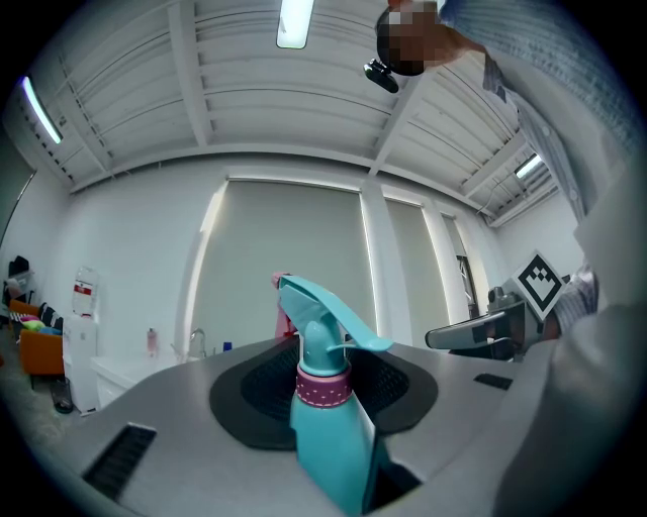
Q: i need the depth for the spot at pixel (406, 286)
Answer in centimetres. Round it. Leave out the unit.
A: 154
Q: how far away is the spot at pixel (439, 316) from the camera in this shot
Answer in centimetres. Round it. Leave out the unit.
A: 151
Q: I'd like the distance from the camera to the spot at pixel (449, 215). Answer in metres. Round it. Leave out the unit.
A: 2.30
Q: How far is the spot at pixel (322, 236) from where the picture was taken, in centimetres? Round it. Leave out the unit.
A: 149
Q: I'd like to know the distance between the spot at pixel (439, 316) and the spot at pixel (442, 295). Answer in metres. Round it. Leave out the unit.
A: 0.28
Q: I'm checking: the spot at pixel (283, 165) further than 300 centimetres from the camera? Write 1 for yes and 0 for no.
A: 0
